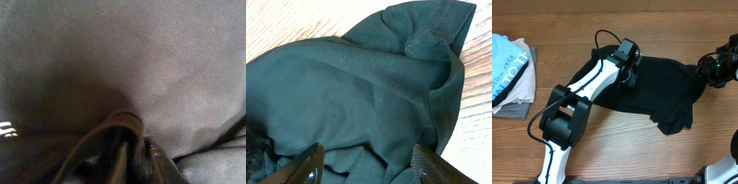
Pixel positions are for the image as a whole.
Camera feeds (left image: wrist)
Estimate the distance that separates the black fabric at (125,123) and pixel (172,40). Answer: 6.6cm
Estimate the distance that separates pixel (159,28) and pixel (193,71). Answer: 4.0cm
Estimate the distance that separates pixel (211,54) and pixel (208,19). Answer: 2.5cm
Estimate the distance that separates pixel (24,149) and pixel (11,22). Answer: 6.8cm
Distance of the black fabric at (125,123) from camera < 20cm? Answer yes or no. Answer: yes
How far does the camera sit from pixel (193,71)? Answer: 11.9cm
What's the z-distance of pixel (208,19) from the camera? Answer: 11.5cm
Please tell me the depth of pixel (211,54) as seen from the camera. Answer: 11.9cm
